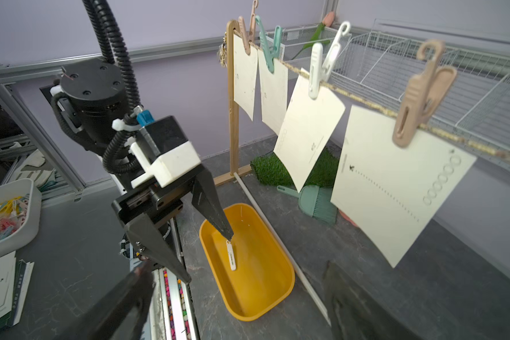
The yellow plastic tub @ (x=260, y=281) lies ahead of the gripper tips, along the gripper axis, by 24 cm.
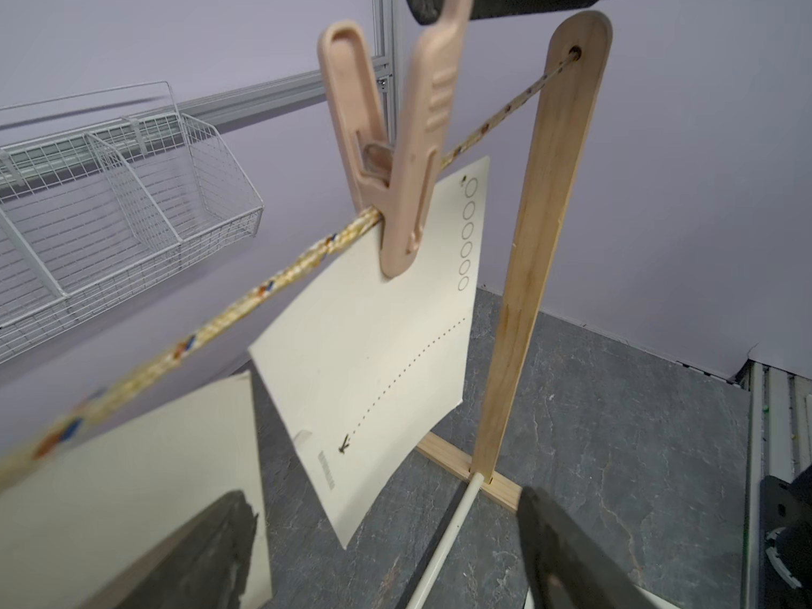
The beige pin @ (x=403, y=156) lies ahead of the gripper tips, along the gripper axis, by 3 cm.
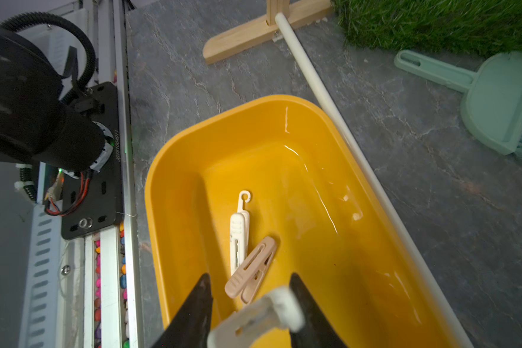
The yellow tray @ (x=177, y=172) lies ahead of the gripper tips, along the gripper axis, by 11 cm.
